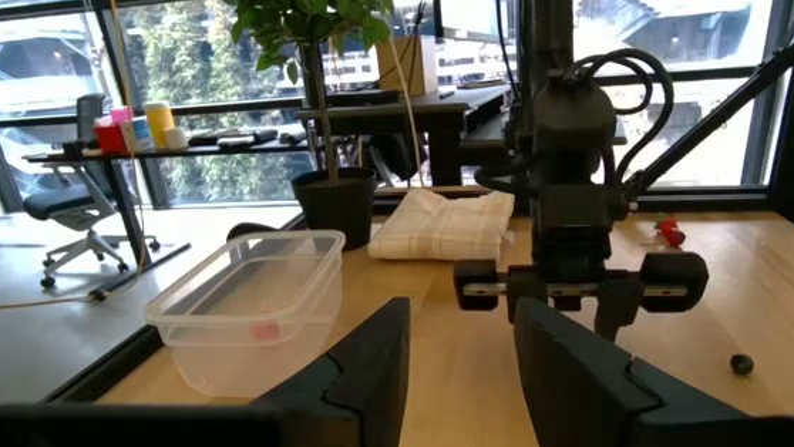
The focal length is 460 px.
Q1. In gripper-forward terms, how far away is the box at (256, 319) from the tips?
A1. 7.7 in.

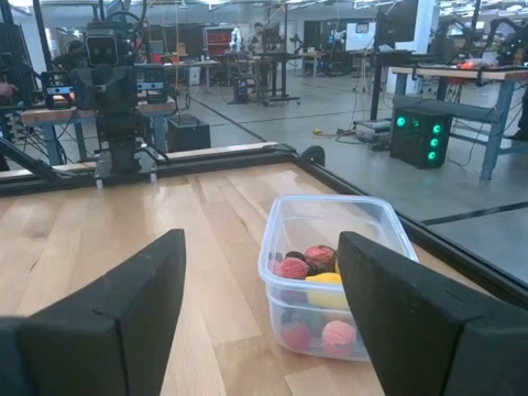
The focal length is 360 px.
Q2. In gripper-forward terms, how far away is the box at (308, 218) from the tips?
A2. 11.1 in.

